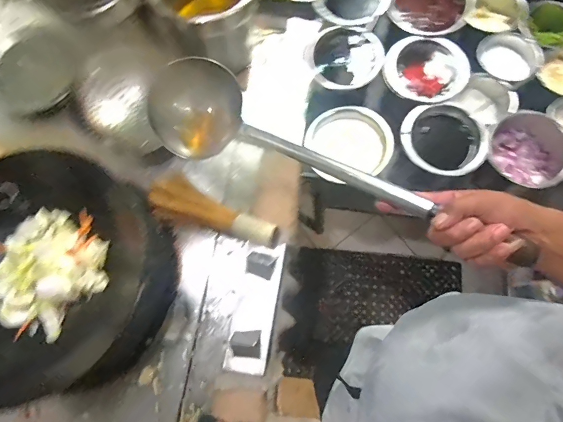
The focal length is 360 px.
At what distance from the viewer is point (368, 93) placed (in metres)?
0.784

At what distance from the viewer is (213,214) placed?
2.431ft

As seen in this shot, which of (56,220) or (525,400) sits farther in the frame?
(56,220)

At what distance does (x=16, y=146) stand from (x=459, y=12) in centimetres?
108.3

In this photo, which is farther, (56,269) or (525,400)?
(56,269)

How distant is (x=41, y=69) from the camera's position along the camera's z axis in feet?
2.955

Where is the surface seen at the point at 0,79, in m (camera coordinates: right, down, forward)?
(-0.648, -0.304, 0.857)

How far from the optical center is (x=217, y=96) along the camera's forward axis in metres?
0.550

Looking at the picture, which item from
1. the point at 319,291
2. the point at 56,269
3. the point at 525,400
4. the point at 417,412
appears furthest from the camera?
the point at 319,291

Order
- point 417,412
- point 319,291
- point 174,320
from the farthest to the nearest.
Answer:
point 319,291
point 174,320
point 417,412

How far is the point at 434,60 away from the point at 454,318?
0.569 meters

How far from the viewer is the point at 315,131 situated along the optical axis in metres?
0.760

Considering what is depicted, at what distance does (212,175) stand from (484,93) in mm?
640

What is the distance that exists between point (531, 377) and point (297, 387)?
118.7cm

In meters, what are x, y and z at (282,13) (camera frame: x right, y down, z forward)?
(0.003, -0.506, 0.920)

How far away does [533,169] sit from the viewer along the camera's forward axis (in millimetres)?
728

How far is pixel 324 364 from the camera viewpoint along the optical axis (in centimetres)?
132.6

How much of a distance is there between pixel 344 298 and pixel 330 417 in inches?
30.32

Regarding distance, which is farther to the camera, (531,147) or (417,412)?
(531,147)

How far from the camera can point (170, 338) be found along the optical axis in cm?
74.7

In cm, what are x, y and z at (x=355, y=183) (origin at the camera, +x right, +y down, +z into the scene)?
(9.2, -3.4, 44.3)

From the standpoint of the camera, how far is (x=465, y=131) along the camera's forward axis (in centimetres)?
70.5

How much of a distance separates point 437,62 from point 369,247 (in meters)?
0.844
